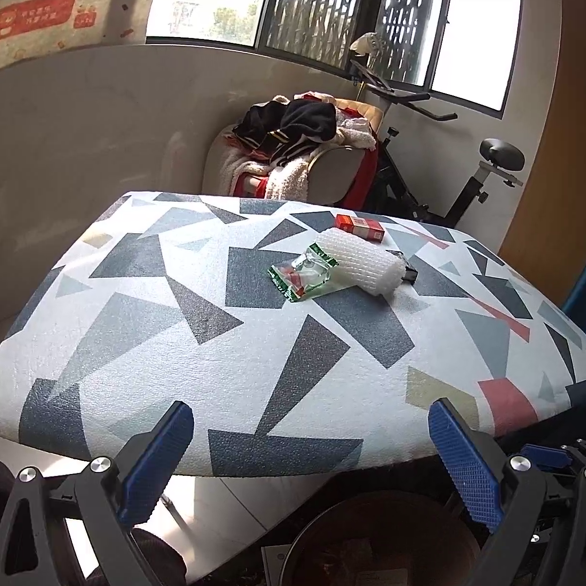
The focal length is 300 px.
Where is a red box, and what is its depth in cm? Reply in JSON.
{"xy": [360, 228], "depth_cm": 53.8}
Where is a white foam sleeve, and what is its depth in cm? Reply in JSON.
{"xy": [362, 266], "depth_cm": 38.1}
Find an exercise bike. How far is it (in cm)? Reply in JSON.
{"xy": [472, 188], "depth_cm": 103.4}
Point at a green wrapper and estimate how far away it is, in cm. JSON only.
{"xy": [304, 278], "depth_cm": 37.4}
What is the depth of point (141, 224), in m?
0.44
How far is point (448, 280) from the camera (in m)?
0.48
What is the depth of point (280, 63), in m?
1.05
